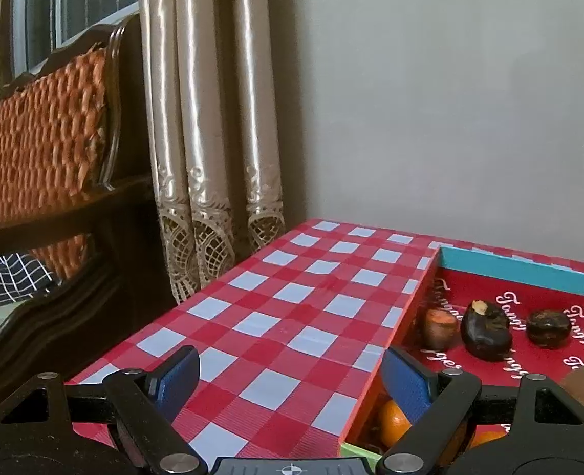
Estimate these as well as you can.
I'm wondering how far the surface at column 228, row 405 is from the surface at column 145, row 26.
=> Roughly 22.9 inches.
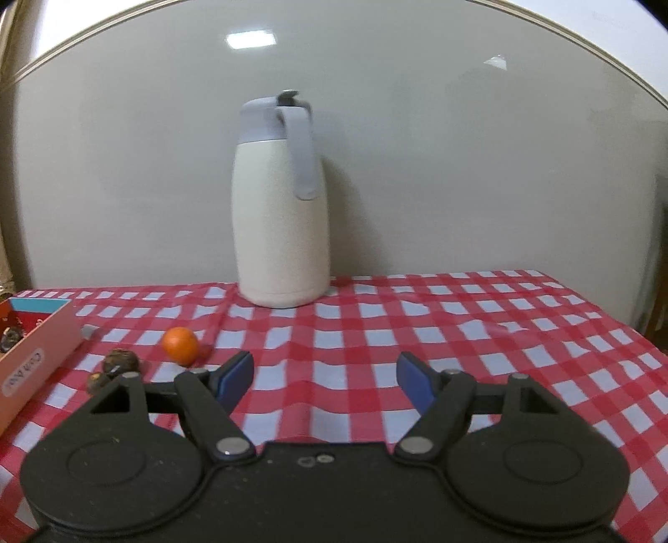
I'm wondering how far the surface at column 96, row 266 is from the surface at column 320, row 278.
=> Roughly 18.6 inches.
